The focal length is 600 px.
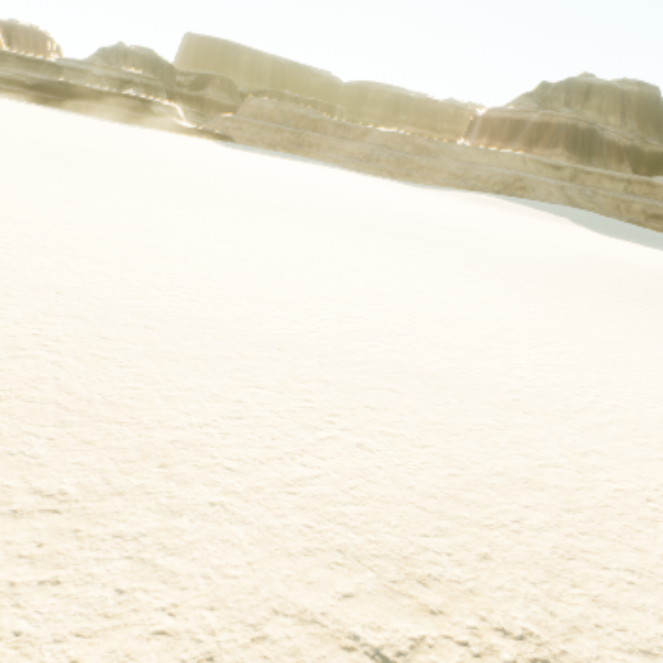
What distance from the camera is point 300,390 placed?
785 centimetres

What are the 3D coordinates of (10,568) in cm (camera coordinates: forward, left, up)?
(418, 210, -153)

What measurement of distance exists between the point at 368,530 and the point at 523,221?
5780 cm

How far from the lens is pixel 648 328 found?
16.7 meters

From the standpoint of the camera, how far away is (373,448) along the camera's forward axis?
22.1 ft

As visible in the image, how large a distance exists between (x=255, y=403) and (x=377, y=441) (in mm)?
1502

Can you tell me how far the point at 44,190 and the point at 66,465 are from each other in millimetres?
16161

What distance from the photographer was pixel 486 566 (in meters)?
5.12

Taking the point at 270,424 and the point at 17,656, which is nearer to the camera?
the point at 17,656

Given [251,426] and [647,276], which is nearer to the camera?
[251,426]

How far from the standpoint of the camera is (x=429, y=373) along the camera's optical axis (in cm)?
944

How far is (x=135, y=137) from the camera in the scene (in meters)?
64.0

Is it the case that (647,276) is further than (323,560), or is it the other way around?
(647,276)

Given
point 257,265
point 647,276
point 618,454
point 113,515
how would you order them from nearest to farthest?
point 113,515, point 618,454, point 257,265, point 647,276

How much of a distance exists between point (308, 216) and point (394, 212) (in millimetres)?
12652

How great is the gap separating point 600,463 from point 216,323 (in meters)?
5.95

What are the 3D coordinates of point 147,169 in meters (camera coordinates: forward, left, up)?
(32.18, 9.93, 8.87)

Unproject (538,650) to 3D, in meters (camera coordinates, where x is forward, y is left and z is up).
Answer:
(4.34, -1.45, -2.20)

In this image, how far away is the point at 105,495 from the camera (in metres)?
5.08

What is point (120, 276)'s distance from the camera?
11288 mm

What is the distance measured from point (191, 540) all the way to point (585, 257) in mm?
34075

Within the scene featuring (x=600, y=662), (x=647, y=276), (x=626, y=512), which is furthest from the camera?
(x=647, y=276)

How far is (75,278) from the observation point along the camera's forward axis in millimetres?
10621
